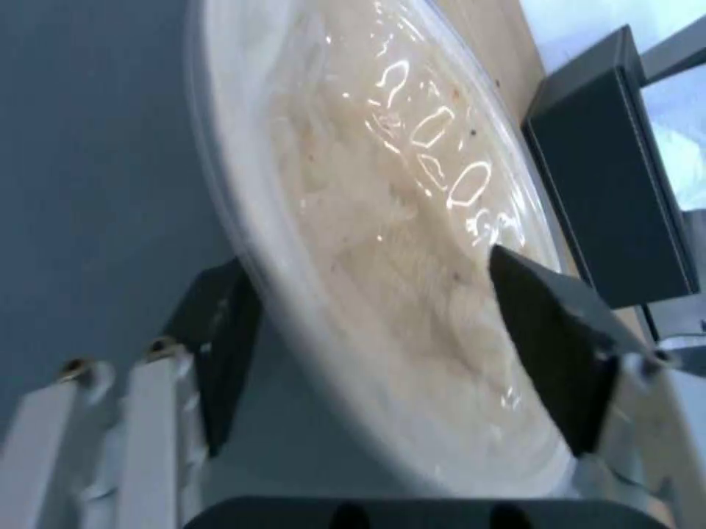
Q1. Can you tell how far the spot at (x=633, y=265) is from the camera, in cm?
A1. 36.1

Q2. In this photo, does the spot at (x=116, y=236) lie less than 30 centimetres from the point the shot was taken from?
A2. Yes.

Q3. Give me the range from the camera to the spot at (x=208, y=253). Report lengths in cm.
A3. 14.1

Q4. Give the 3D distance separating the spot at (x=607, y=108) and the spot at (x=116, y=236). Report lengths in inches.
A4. 14.9

